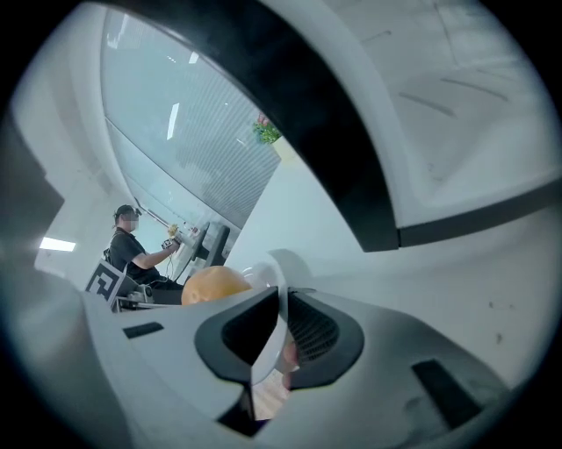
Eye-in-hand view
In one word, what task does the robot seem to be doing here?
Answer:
Grasping
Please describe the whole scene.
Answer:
This is a wide, round view from a camera above a light-coloured gripper with black pads, with a rounded orange object just beyond it. A person in a dark cap and dark clothes sits in the background near some equipment. There is also a plant with green leaves and reddish flowers on a white surface, in a bright room with a large glassy panel.
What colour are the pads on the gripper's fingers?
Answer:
The pads are black.
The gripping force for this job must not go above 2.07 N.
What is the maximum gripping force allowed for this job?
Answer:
2.07 N
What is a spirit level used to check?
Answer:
Whether a surface is level or upright
Which one is closer to the lens, pixel x=174, y=131 or the orange seen at x=215, y=286, in this image?
Answer:
The orange seen at x=215, y=286.
Pixel x=224, y=113 is how far from the camera, in cm?
Answer:
About 46.7cm.
